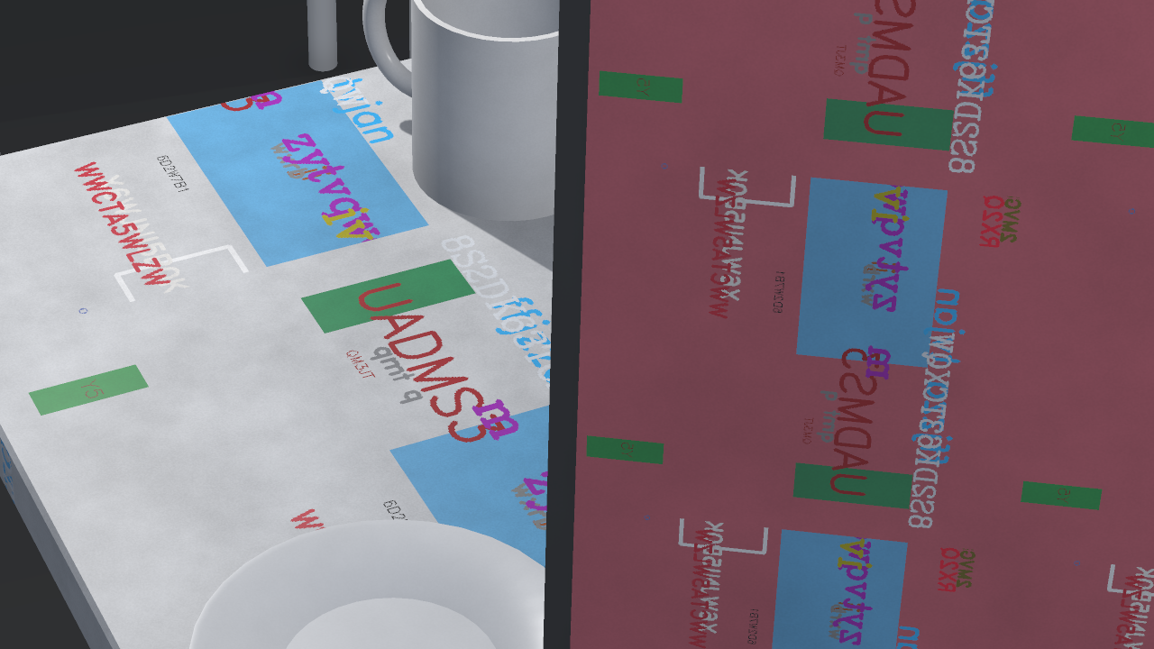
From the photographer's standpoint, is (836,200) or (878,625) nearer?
(836,200)

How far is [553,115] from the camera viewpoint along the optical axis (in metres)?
1.435

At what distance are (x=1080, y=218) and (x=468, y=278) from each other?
50.1cm

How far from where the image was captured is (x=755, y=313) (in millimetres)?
1003

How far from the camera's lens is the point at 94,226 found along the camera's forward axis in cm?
145.2

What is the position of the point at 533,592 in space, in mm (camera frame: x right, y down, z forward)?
(-16, 101, 1252)

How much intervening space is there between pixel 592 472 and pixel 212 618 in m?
0.240

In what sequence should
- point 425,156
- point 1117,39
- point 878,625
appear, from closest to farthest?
point 1117,39
point 878,625
point 425,156

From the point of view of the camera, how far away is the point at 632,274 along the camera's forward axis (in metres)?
1.000

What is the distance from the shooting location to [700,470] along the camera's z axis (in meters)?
1.043

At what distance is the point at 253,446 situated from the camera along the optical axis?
1336 mm

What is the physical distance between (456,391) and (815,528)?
1.123 feet

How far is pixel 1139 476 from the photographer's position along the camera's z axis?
1.021 m

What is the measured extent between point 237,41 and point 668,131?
93.16 inches

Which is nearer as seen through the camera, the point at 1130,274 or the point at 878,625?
the point at 1130,274

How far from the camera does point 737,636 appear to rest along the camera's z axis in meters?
1.083

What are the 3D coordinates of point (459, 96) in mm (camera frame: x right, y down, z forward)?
(-51, -98, 1430)

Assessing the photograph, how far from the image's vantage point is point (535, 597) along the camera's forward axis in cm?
125.0

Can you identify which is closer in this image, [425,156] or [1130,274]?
[1130,274]

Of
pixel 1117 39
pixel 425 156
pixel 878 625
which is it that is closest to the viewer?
pixel 1117 39

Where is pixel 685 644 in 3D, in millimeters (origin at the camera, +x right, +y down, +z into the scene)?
(36, 105, 1089)

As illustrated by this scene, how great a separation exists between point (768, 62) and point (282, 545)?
0.393m

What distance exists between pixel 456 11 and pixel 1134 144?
583 millimetres
